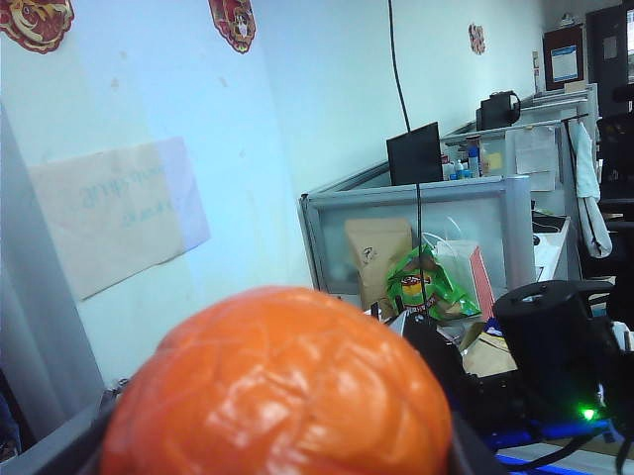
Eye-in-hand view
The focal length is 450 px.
**Question:** between the spot at 521,324 and the spot at 544,20 which is further from camera
**Answer:** the spot at 544,20

**Question:** between the spot at 315,371 and the spot at 524,354 which is further from camera
**Answer:** the spot at 524,354

**Question:** between the spot at 471,381 and the spot at 300,221 which is further from camera
**Answer:** the spot at 300,221

**Question:** How distant is the spot at 471,381 from the spot at 315,371?
**Answer:** about 13.5 inches

**Question:** Give me the depth of the spot at 282,336.
**Answer:** about 3.3 inches

